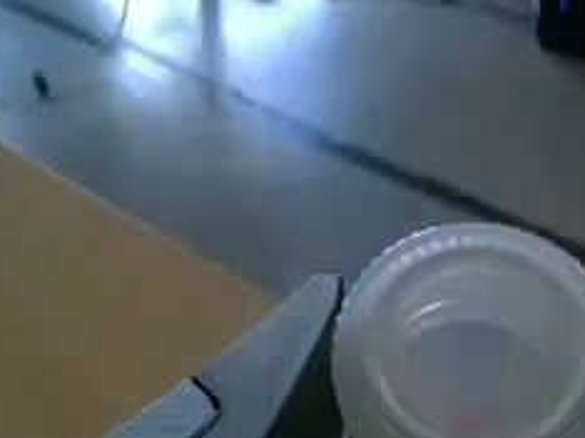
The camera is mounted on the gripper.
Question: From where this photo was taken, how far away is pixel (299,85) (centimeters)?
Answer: 248.4

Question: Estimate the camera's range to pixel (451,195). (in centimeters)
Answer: 200.4

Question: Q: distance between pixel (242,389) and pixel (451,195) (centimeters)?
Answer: 197.4

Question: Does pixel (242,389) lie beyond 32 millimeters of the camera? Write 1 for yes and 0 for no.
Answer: 1

